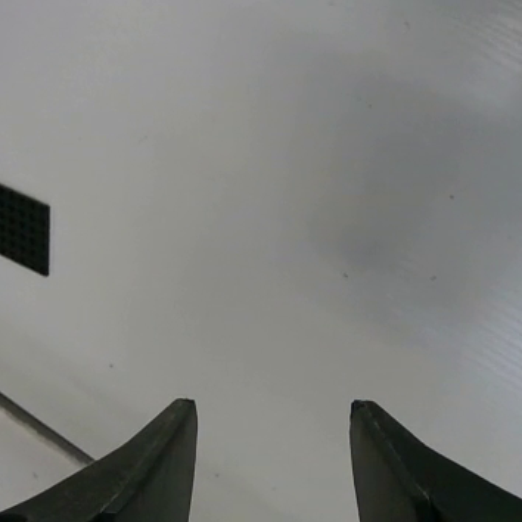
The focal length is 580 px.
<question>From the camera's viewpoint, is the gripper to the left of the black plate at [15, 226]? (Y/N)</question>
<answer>N</answer>
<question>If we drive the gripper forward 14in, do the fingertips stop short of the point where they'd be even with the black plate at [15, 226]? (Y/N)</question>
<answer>N</answer>
